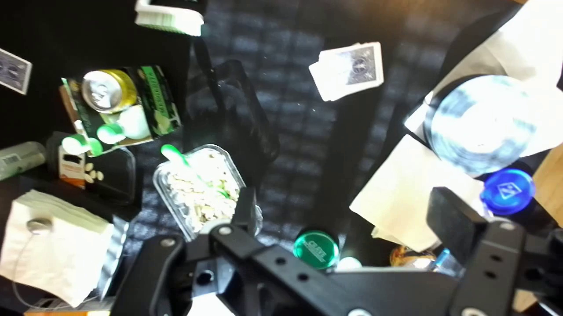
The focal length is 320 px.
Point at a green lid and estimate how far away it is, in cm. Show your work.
Position in the image: (315, 247)
Endpoints: (298, 237), (336, 260)
Apparent span = √((336 - 298)² + (260 - 237)²) = 44 px
True span ≈ 8.8 cm
Distance from the camera = focal length × true span / apparent span = 320 × 8.8 / 44 = 64.0 cm
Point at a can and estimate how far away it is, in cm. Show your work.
Position in the image: (108, 86)
Endpoints: (109, 70), (109, 113)
Apparent span = 113 - 70 = 43 px
True span ≈ 5.7 cm
Distance from the camera = focal length × true span / apparent span = 320 × 5.7 / 43 = 42.4 cm
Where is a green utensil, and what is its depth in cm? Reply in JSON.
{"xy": [169, 150], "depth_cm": 51.8}
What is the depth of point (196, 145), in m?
0.604
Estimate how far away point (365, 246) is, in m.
0.628
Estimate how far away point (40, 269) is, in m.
0.616
